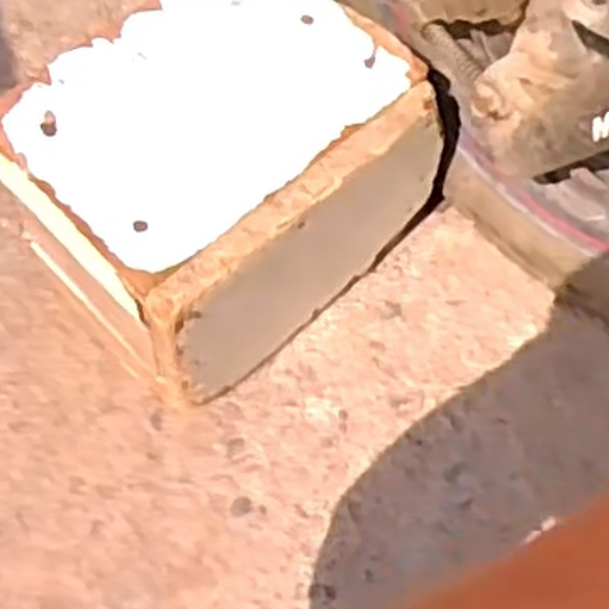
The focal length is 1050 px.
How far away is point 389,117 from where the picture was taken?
1.770ft

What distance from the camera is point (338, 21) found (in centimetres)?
56.9

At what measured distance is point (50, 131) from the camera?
531mm

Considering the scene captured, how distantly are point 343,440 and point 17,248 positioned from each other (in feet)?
0.78

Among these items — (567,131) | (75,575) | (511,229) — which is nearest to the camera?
(567,131)

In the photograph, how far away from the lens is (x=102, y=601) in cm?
55.8

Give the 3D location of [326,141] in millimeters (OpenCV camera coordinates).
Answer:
(12, -85, 545)

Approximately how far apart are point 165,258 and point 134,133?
0.08 m

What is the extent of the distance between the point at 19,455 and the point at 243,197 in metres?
0.20

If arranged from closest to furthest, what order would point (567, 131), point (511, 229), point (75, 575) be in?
point (567, 131)
point (75, 575)
point (511, 229)

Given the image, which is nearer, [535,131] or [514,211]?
[535,131]

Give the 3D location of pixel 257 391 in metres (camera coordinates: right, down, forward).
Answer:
(-0.028, 0.051, 0.626)

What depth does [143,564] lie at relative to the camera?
56.8 cm

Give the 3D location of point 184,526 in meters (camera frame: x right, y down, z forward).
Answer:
(-0.065, 0.120, 0.577)

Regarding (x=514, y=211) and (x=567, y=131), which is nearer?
(x=567, y=131)

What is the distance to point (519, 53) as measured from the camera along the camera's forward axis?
48.9 centimetres

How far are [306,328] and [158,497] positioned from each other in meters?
0.14

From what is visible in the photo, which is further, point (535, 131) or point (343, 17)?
point (343, 17)

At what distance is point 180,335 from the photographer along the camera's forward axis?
518mm

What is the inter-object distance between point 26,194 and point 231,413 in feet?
0.58

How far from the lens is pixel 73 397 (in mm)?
618

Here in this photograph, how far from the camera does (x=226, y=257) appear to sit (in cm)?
50.2

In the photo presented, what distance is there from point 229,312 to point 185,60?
5.57 inches
